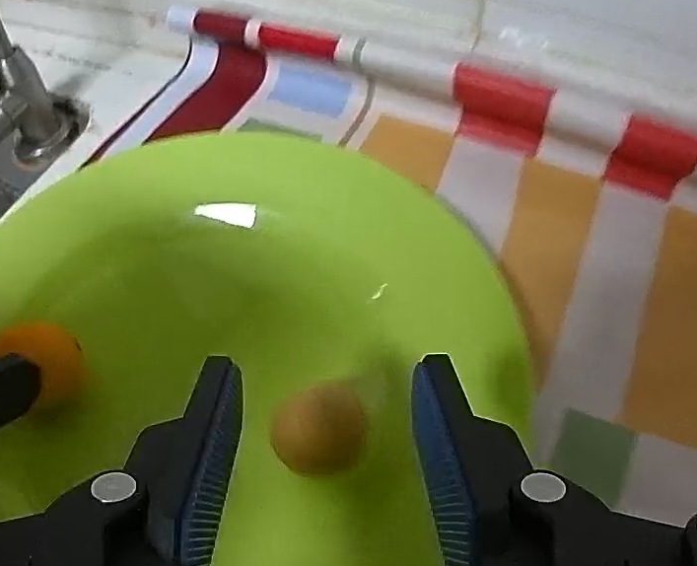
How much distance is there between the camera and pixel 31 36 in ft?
1.170

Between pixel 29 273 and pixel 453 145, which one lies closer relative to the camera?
pixel 29 273

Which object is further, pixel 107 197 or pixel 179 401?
pixel 107 197

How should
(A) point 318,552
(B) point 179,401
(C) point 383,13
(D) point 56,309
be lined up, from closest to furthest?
(A) point 318,552, (B) point 179,401, (D) point 56,309, (C) point 383,13

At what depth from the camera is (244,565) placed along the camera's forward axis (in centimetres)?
16.6

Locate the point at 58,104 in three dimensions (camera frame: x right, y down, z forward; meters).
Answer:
(-0.170, -0.101, 0.315)

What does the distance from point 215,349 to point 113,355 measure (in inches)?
1.51

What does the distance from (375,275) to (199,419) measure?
125mm

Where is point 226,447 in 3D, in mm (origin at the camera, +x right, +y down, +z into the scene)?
(-21, 29, 103)

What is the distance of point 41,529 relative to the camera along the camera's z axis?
6.9 cm

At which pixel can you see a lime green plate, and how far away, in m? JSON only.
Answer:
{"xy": [220, 261], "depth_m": 0.229}

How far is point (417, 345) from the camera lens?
0.200m

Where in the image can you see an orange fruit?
(42, 357)

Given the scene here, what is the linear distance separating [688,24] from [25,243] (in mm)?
284

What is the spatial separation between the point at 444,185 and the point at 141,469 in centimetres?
19.5

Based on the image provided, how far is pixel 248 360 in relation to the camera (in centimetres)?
20.8

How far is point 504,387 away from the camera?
181mm

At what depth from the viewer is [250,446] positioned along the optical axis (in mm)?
190

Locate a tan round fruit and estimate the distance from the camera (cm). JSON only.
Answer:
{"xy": [320, 426], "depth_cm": 17.0}

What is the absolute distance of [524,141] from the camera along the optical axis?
0.259 meters
